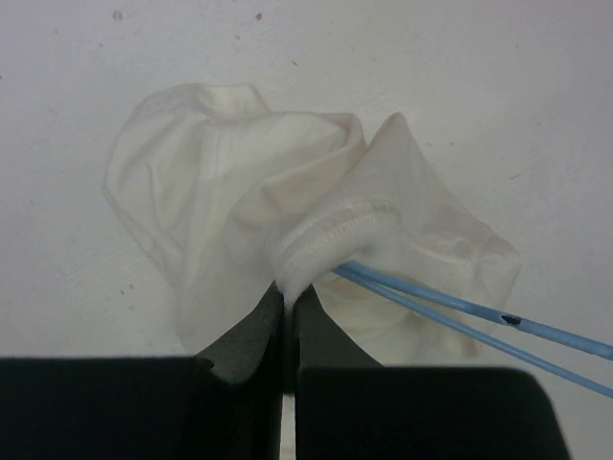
Tell me the distance from the viewpoint to the spot at (x=470, y=91).
Answer:
351 mm
Taking depth into account, what's the distance between the spot at (x=270, y=139) and the spot at (x=523, y=280)?
Answer:
249 mm
I need the actual distance from the spot at (x=470, y=91) to the spot at (x=215, y=115), not the on-screen one.
Answer:
218 mm
